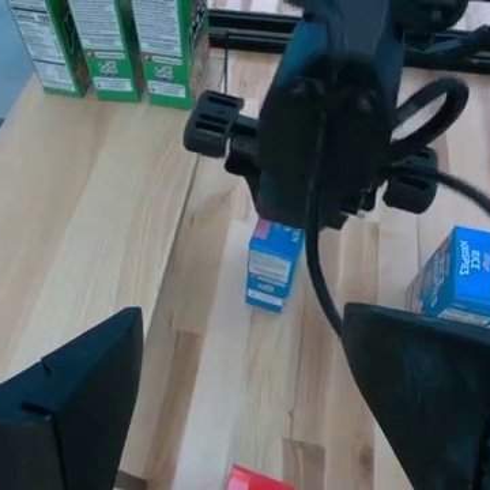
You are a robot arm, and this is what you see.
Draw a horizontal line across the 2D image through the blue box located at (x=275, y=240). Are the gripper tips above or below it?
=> below
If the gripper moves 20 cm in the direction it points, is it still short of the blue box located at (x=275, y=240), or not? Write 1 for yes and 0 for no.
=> 1
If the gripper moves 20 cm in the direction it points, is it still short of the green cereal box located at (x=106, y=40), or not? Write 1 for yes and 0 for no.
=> 1
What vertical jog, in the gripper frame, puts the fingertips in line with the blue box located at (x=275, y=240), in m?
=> down: 0.067 m
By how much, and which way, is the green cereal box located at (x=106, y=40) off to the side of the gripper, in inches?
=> left: 3.6 in
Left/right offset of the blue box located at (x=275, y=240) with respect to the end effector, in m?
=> right: 0.054 m
